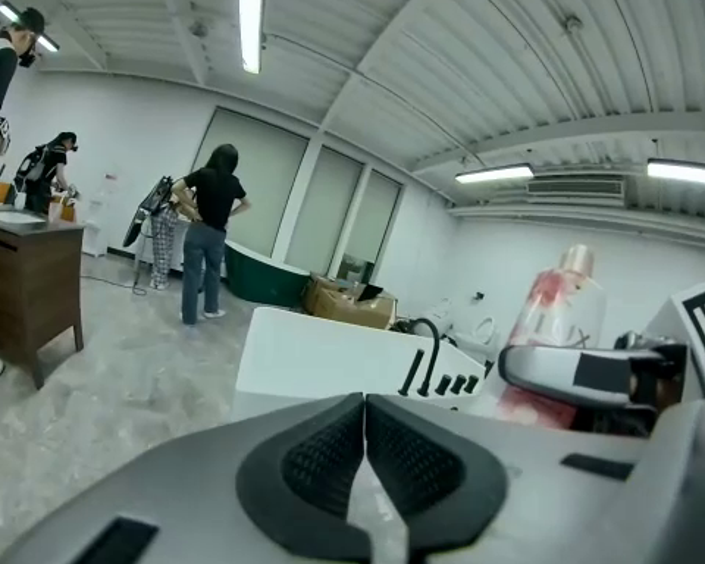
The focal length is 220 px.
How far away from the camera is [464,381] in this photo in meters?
0.897

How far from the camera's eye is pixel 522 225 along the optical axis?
3.201m

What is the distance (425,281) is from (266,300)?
3.144 meters

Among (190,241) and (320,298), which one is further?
(320,298)

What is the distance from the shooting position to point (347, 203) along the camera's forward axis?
382.7cm

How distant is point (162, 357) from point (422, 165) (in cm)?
418.6

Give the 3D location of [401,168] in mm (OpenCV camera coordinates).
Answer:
(859, -2035, 3647)

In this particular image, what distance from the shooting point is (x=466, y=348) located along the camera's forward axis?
10.069 feet

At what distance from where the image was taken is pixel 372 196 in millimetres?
3948

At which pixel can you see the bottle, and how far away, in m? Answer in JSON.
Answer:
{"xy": [554, 337], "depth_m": 0.108}

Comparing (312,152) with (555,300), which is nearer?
(555,300)

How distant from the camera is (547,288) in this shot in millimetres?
131

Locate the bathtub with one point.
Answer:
[322,357]

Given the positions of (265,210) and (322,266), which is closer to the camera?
(265,210)

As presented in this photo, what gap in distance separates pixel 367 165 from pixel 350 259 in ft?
5.687

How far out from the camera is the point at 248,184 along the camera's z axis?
3209 mm

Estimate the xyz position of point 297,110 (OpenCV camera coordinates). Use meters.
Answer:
(-0.865, -2.616, 2.883)

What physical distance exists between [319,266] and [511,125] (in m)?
3.475

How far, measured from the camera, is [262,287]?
2.895m
